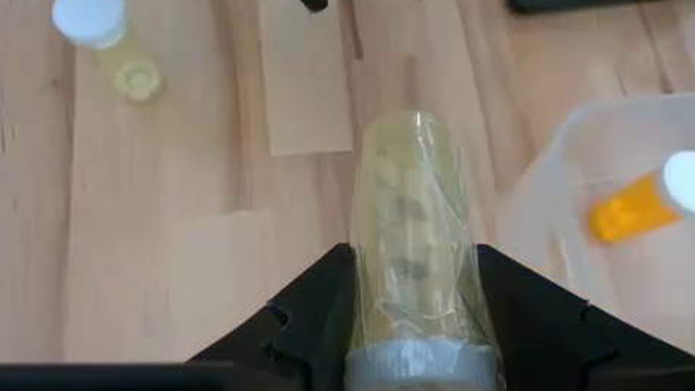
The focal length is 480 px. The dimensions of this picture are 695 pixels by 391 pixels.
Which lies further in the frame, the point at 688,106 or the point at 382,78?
the point at 382,78

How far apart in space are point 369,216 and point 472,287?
0.089 feet

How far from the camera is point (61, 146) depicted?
0.234 metres

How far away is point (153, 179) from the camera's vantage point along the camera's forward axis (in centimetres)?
23.2

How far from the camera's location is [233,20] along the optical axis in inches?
10.18

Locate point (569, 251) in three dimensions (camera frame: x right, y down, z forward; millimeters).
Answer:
(77, 20, 164)

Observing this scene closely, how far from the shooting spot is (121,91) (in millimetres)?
237

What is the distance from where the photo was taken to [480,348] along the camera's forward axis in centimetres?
7.7

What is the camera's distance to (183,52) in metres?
0.251

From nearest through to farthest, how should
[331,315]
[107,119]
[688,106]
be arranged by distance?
[331,315]
[688,106]
[107,119]

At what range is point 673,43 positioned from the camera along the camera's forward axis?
10.78 inches

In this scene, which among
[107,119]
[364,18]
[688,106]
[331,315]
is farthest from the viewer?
[364,18]

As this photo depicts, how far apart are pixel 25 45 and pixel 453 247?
0.254 meters

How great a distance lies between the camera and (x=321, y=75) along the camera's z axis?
9.97 inches

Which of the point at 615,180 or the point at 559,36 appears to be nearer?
the point at 615,180

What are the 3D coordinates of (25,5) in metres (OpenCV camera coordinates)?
(-0.166, -0.098, 0.253)

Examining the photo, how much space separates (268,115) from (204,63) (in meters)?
0.044

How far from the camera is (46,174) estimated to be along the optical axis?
0.230 metres

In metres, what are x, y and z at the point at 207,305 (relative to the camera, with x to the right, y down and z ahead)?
(-0.062, 0.049, 0.218)

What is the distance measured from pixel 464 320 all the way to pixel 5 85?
0.843 ft

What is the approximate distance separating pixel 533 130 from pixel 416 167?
0.555 feet

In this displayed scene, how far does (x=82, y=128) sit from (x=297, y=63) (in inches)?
4.31
